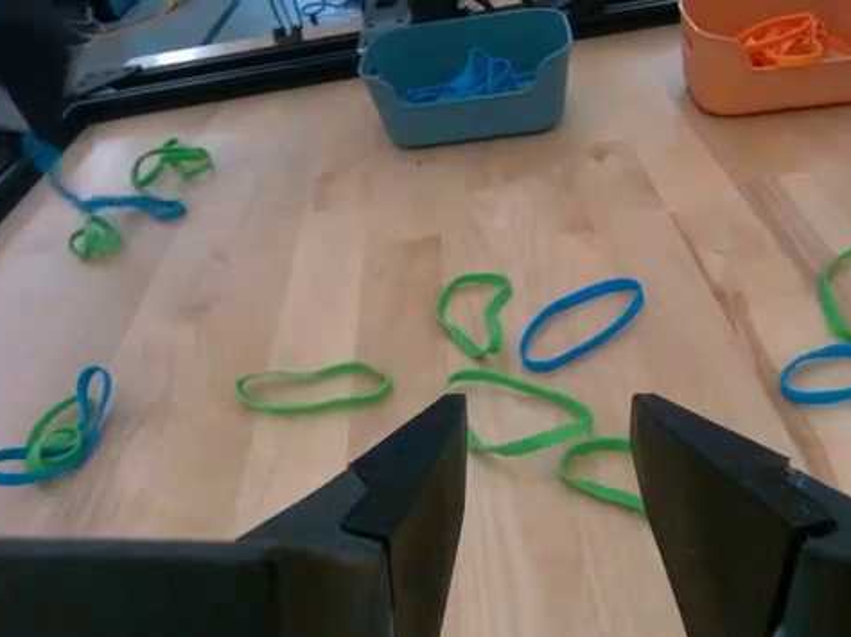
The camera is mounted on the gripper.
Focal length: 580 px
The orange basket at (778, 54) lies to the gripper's right.
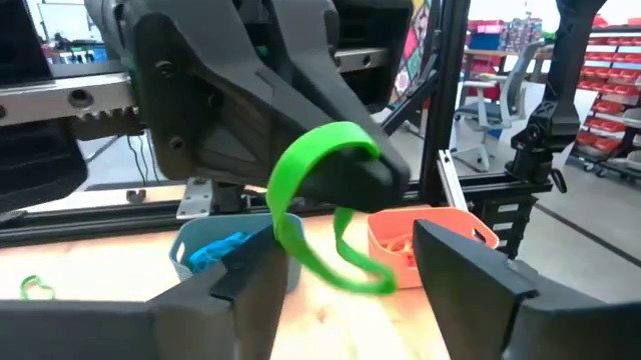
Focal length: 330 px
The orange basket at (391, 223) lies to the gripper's right.
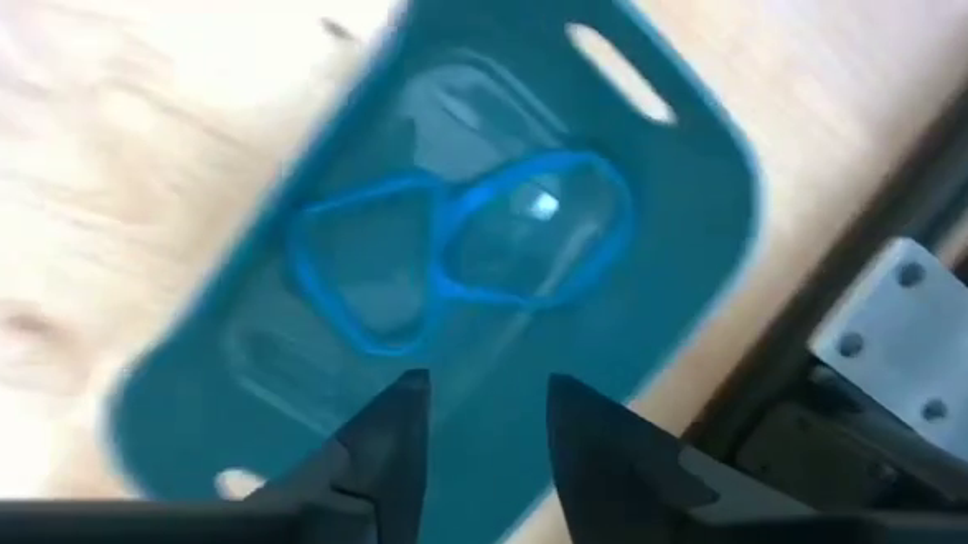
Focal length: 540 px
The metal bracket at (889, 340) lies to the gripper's right.
